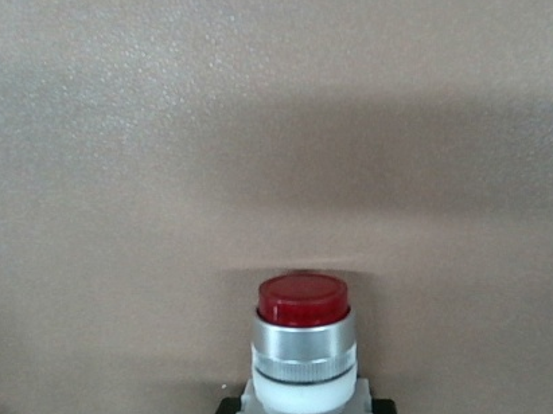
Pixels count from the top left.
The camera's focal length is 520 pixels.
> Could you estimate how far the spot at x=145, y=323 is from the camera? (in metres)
0.158 m
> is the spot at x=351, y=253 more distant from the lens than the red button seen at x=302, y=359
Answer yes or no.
yes
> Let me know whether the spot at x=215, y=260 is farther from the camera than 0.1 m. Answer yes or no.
yes
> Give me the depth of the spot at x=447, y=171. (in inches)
5.6 in
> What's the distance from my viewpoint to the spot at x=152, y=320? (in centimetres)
15.7 cm
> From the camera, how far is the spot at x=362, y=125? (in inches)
5.6 in
